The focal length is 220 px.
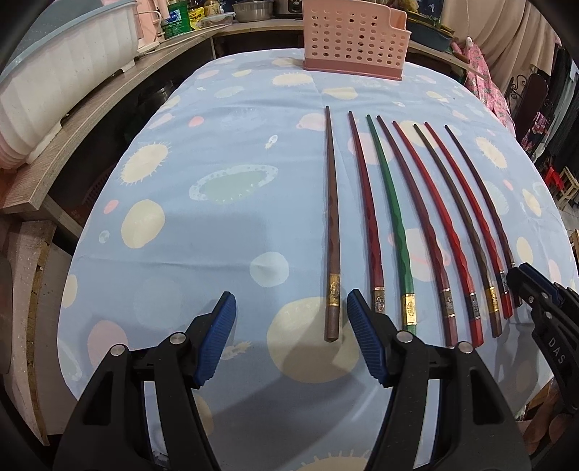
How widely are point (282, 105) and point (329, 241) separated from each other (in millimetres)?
188

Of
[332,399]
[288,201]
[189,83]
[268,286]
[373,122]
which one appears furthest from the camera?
[189,83]

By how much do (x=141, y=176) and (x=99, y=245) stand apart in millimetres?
85

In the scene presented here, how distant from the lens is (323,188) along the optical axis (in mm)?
171

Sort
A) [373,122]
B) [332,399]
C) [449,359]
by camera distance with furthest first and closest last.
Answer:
[373,122] → [332,399] → [449,359]

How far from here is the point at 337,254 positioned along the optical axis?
142 mm

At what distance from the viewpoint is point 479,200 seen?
0.164 meters

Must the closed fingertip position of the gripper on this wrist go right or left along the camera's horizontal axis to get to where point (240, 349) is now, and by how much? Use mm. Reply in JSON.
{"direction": "left", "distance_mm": 29}

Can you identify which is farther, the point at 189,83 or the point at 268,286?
the point at 189,83

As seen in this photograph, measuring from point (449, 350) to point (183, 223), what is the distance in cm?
18.3

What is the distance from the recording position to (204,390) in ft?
0.333

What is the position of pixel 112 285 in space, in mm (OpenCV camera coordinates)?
(-142, 41, 133)

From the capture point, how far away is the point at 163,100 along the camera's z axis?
0.490 meters

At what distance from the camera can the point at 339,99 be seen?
244mm

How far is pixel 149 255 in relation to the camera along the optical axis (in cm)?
14.7

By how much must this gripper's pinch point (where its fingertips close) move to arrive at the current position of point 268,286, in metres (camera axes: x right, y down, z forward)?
(-0.013, -0.003, 0.004)

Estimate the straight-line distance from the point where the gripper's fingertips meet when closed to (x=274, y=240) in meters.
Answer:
0.038

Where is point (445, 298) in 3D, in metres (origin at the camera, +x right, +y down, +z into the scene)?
(0.106, 0.043, 0.120)

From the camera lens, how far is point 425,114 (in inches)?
9.27

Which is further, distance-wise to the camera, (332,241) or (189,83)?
(189,83)

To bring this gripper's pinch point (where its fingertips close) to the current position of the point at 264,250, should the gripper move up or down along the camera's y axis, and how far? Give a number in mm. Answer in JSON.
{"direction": "up", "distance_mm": 25}

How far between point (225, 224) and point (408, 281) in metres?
0.133

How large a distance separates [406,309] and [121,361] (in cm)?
14.9

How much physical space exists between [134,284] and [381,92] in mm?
375

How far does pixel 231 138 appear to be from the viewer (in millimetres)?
208

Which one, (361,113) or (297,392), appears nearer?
(297,392)

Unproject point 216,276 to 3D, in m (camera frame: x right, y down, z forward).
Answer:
(-0.048, 0.027, 0.138)
